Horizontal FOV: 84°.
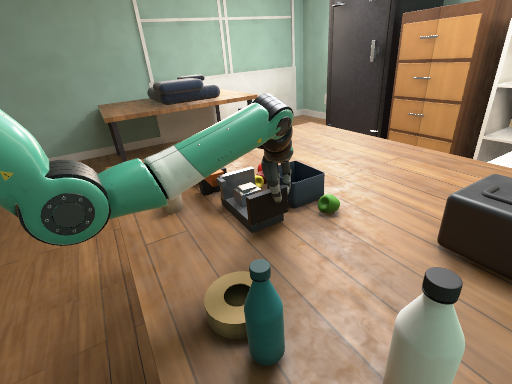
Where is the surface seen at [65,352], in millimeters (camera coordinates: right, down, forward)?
(-917, 772, 1362)

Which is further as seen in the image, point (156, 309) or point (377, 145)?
point (377, 145)

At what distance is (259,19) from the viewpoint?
4.803 meters

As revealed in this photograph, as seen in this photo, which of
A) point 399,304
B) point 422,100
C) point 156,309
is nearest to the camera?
point 399,304

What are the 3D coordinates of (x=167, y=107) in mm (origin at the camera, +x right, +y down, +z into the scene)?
(-1026, -979, 3281)

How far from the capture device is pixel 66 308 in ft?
5.293

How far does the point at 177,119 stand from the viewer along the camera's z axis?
4.673 metres

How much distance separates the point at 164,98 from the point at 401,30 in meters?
2.579

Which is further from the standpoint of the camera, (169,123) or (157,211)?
(169,123)

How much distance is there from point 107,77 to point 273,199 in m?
4.236

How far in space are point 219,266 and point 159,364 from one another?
0.801ft

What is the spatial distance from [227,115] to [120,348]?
14.080ft

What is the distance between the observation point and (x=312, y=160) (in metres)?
1.268

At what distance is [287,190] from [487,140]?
2.477 metres

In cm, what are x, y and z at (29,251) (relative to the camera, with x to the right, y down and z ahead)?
(-172.7, 45.4, 215.8)

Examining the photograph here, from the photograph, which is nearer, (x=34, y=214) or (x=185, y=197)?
(x=34, y=214)

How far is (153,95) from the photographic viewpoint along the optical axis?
3.678 metres

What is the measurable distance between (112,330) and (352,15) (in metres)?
3.579

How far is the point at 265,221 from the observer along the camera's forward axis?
2.620 feet

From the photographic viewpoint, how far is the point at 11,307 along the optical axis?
1653mm

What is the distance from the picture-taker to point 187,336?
1.675 feet

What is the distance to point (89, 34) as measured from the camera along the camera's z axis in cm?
375.5

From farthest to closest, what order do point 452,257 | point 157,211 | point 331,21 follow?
point 331,21, point 157,211, point 452,257
